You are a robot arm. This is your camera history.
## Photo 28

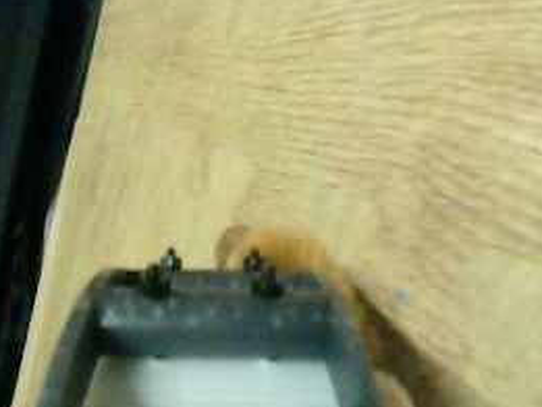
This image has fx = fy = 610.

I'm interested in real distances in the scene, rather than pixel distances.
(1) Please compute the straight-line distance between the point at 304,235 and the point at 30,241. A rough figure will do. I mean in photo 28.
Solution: 0.49 m
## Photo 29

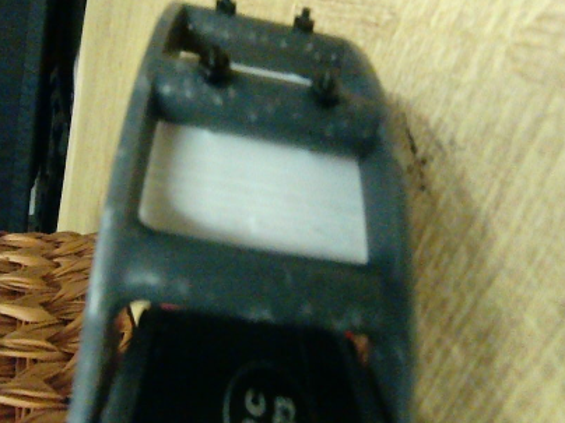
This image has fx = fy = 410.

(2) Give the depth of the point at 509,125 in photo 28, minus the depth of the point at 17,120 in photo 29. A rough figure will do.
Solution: -0.39 m
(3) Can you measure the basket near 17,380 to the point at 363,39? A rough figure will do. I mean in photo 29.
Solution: 0.19 m
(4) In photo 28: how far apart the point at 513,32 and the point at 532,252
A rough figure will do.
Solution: 0.04 m
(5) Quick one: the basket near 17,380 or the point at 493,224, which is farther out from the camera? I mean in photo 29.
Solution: The basket near 17,380
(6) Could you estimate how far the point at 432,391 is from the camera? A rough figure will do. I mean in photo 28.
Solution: 0.10 m
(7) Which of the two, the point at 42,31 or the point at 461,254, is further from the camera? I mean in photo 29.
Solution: The point at 42,31
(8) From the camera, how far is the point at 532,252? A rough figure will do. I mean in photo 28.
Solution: 0.09 m
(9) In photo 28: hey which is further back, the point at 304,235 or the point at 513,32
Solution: The point at 304,235
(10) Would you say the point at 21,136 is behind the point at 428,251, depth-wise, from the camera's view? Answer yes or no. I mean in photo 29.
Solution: Yes
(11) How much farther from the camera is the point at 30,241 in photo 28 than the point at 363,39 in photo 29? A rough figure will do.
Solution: 0.48 m
